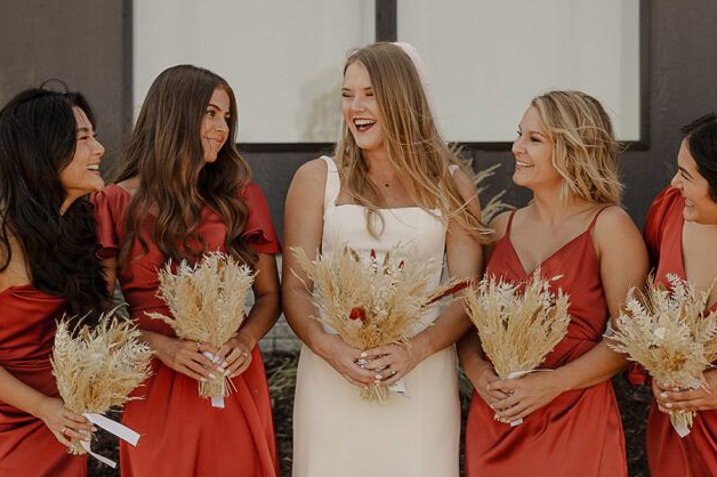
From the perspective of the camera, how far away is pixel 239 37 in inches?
298

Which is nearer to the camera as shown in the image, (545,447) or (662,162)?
(545,447)

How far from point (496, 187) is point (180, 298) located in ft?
14.2

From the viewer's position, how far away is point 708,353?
297 cm

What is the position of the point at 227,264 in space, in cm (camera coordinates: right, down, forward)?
(-42, 8, 326)

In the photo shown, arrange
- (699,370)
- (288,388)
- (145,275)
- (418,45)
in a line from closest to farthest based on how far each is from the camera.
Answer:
(699,370), (145,275), (288,388), (418,45)

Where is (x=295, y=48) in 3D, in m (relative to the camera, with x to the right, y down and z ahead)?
(-0.47, -1.40, 7.56)

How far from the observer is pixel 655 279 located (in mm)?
3321

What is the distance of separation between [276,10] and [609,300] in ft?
15.7

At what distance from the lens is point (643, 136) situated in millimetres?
7170

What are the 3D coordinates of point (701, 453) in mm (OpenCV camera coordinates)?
(1087, 682, 3171)

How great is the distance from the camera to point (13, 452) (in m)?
3.21

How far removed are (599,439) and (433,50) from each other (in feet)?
15.1

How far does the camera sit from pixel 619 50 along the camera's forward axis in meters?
7.35

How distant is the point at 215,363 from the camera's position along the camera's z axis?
3265mm

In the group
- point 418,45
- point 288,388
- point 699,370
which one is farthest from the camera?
point 418,45

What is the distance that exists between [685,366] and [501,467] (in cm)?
78

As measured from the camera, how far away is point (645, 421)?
234 inches

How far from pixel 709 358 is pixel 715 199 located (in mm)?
493

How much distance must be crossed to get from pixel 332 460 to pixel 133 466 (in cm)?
68

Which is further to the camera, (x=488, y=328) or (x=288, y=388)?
(x=288, y=388)

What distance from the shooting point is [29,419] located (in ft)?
10.6

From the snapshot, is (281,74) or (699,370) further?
(281,74)
